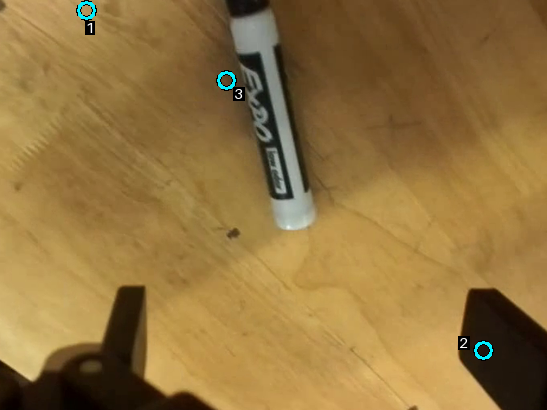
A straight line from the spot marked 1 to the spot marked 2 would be 181 mm long.
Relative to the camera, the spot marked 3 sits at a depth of 244 mm.
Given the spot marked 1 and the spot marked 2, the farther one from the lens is the spot marked 1.
